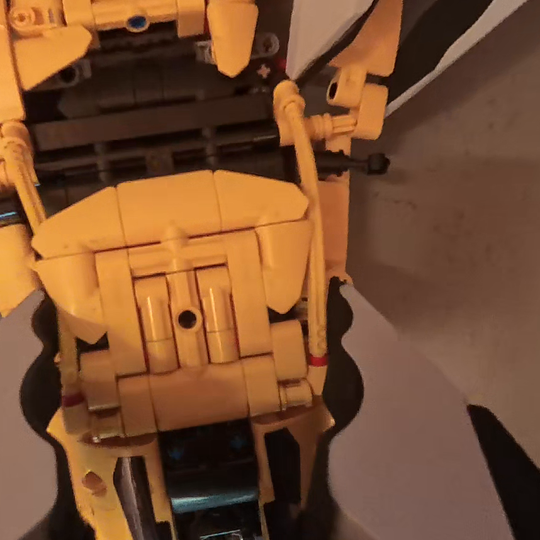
1. Could you figure out which of the spot at <457, 37> and the beige worktop at <511, 237> is farther away?
the beige worktop at <511, 237>
2. What depth does the camera see the yellow lego car at <158, 146> at?
5.8in
3. What's the distance to the spot at <243, 312> from the camera position?
4.9in
4. Depth difference? the spot at <433, 27> vs. the spot at <54, 410>.
2.4in
5. For the spot at <379, 269> and the spot at <26, 333>, whose distance to the camera is larger?
the spot at <379, 269>
6. Let me know the depth of the spot at <152, 26>.
6.1in
